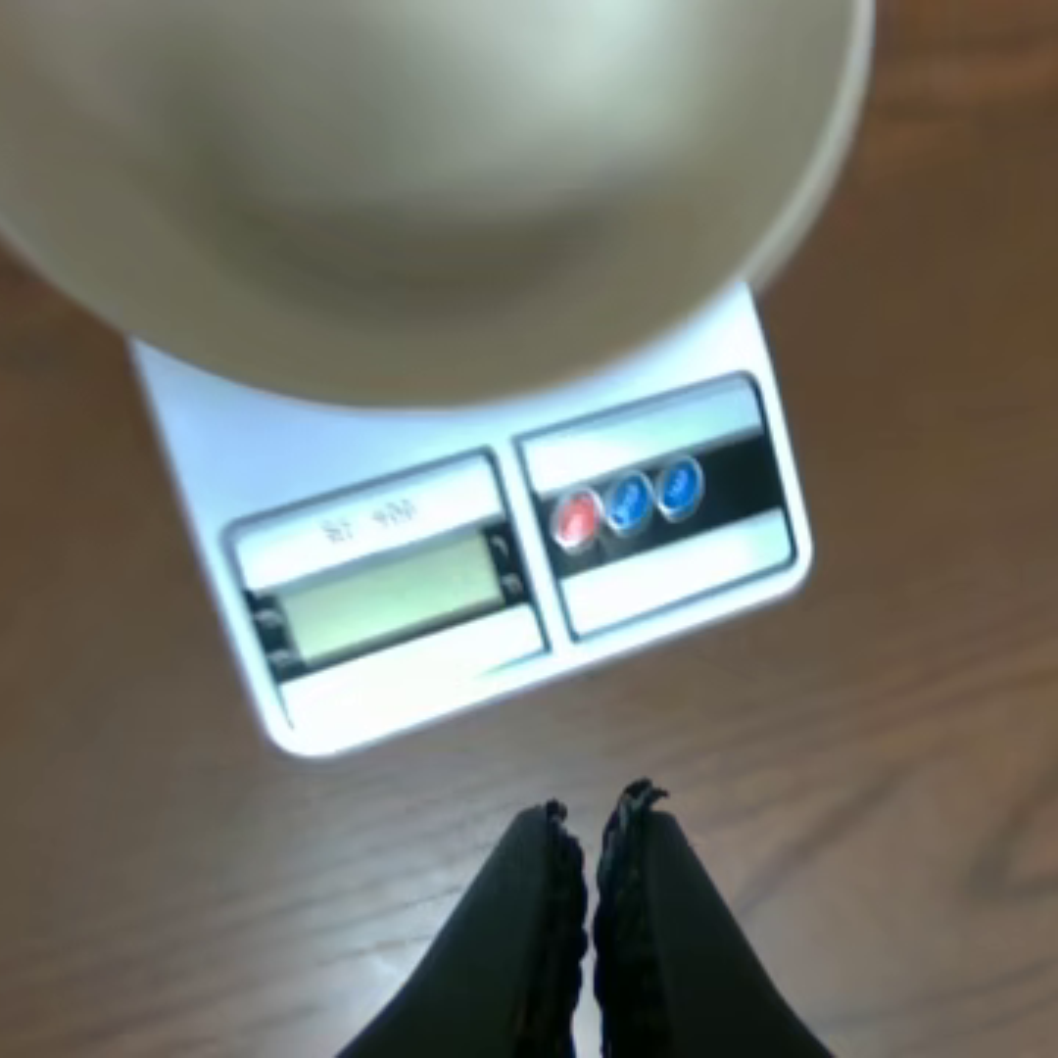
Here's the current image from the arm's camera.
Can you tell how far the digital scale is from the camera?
About 24.0 centimetres.

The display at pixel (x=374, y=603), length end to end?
About 5.2 centimetres.

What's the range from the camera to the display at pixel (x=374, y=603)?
About 23.5 centimetres.

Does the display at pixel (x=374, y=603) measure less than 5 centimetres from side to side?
Yes.

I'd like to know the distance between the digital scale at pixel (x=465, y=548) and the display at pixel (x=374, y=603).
About 2.6 centimetres.

